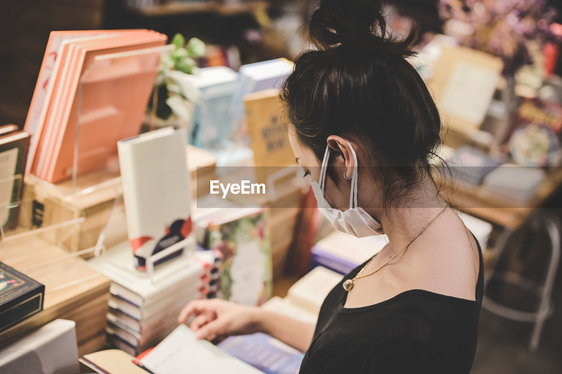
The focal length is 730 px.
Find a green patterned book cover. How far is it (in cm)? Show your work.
Location: (244, 257)
Edges: (240, 209), (248, 303)
Apparent size = √((248 − 240)² + (303 − 209)²) = 94 px
True size ≈ 17.3 cm
Depth = focal length × true size ÷ apparent size = 730 × 17.3 ÷ 94 = 134.4 cm
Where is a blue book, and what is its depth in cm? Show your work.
Location: (213, 106)
Edges: (208, 149), (216, 66)
Apparent size = √((216 − 208)² + (149 − 66)²) = 83 px
True size ≈ 15.9 cm
Depth = focal length × true size ÷ apparent size = 730 × 15.9 ÷ 83 = 139.8 cm
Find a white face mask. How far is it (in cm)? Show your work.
Location: (353, 214)
Edges: (323, 154), (363, 235)
Apparent size = √((363 − 323)² + (235 − 154)²) = 90 px
True size ≈ 12.1 cm
Depth = focal length × true size ÷ apparent size = 730 × 12.1 ÷ 90 = 98.1 cm
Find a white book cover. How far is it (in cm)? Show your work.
Location: (156, 191)
Edges: (144, 269), (156, 130)
Apparent size = √((156 − 144)² + (269 − 130)²) = 140 px
True size ≈ 21.4 cm
Depth = focal length × true size ÷ apparent size = 730 × 21.4 ÷ 140 = 111.6 cm
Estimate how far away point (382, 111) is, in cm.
87.9
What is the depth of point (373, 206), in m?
0.953
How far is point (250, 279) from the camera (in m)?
1.345
